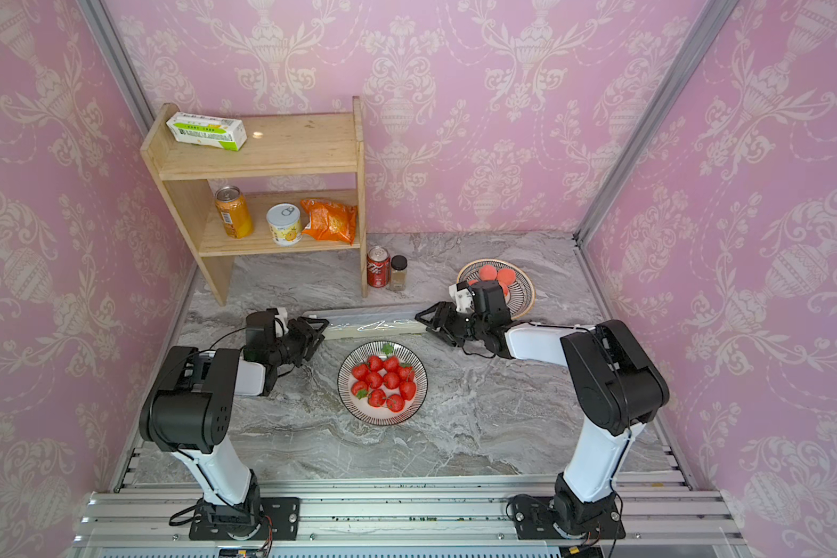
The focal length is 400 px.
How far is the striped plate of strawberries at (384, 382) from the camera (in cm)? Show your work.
Actual size ≈ 20.6 cm
Opposite edges: (338, 382), (429, 382)
Size in the image = 429 − 338 = 91 px
Depth = focal length × actual size ÷ size in the image = 400 × 20.6 ÷ 91 = 90.5 cm
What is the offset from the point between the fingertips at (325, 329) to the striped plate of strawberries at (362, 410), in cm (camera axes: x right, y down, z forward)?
9.2, 16.6, -8.9
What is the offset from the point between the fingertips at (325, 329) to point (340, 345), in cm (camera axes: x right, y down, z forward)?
3.4, 4.6, 3.0
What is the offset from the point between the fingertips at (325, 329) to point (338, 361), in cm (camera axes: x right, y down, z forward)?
3.2, 8.0, 0.3
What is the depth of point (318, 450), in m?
0.840
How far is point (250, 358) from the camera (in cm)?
77.9
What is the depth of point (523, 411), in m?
0.889
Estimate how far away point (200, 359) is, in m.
0.564
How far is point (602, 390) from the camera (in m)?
0.502
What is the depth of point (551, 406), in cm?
89.2
